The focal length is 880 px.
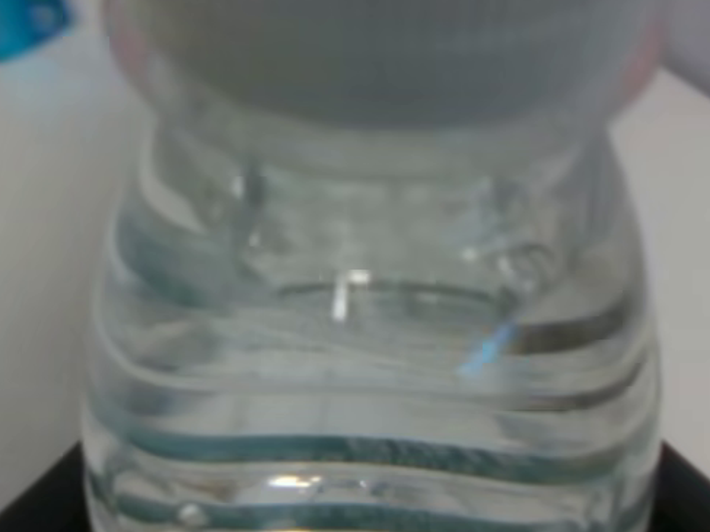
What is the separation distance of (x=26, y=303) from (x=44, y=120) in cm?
9.0

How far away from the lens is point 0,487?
0.310 meters

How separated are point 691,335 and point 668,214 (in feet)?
0.192

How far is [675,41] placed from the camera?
435 mm

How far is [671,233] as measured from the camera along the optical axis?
39.3 cm

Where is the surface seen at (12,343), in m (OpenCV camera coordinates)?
(-0.130, 0.029, 0.335)

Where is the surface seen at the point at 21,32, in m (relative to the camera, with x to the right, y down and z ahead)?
(-0.148, -0.103, 0.388)

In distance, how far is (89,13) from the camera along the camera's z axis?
415mm

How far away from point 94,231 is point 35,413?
79 mm

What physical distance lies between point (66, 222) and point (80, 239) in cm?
1.0

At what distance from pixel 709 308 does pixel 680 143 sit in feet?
0.279

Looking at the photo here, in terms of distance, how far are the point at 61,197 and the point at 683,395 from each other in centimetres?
26.7

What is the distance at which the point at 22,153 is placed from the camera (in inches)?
14.78

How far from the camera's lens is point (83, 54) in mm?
404

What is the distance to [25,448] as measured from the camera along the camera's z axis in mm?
317

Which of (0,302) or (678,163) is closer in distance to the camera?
(0,302)

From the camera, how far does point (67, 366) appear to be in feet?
1.094

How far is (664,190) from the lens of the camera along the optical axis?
0.404 meters

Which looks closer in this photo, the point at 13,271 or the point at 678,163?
the point at 13,271

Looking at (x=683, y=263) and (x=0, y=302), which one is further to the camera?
(x=683, y=263)

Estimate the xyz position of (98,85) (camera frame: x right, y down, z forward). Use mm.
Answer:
(-116, -82, 397)
